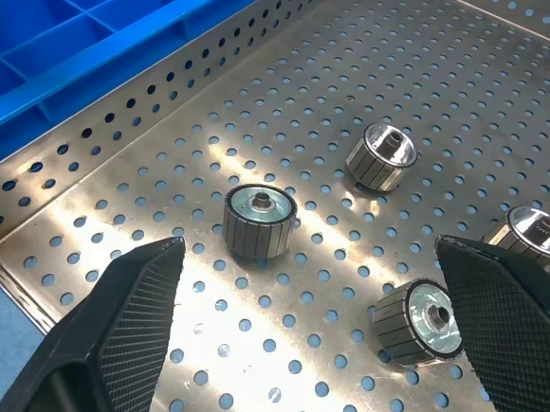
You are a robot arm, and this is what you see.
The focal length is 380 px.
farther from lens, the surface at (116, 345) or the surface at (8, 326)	surface at (8, 326)
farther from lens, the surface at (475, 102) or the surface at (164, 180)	surface at (475, 102)
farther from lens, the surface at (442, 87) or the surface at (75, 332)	surface at (442, 87)
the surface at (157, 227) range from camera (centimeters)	21.5
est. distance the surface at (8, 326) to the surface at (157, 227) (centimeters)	8.4
